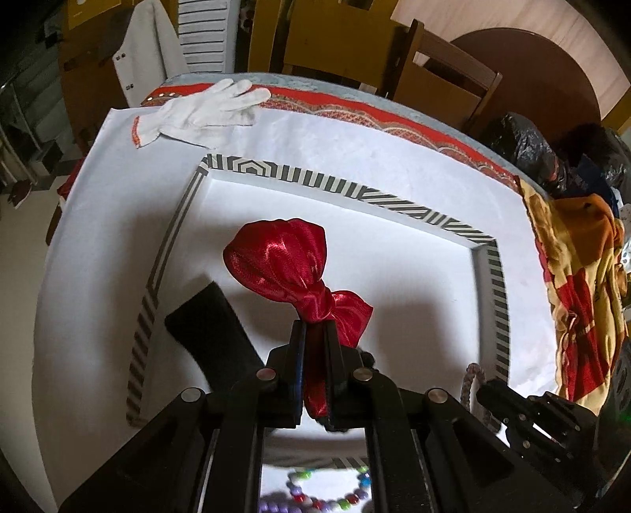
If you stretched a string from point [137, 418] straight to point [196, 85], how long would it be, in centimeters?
42.6 centimetres
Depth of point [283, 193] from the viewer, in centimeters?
22.2 centimetres
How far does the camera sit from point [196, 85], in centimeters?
26.8 centimetres
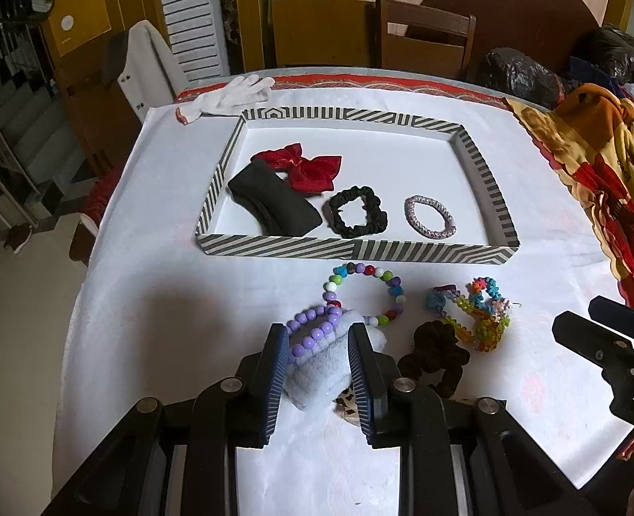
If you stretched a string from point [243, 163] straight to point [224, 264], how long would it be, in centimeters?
14.7 centimetres
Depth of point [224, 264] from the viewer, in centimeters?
26.6 centimetres
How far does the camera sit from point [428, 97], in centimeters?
46.5 centimetres
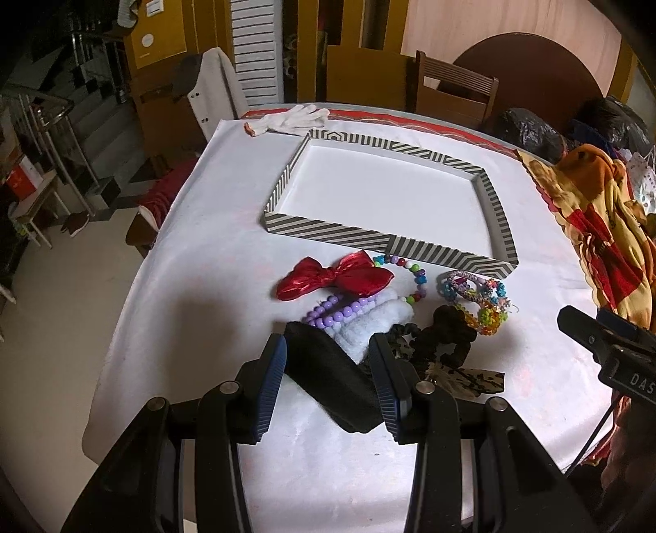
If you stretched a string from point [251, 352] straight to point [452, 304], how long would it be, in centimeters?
22.4 centimetres
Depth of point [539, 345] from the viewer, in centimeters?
23.7 centimetres
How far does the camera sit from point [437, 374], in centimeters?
20.9 centimetres
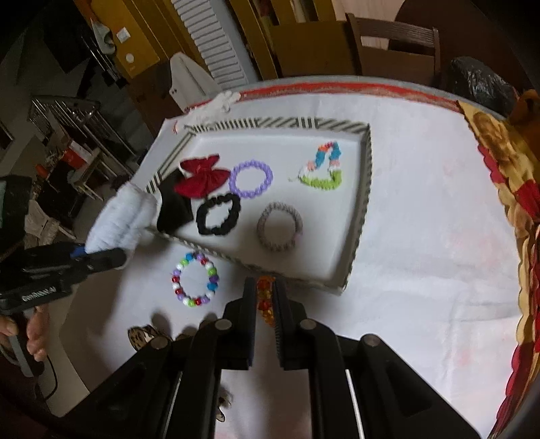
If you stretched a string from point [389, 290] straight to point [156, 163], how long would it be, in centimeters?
49.5 centimetres
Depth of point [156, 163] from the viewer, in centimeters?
41.9 centimetres
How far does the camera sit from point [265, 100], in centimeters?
40.3 centimetres
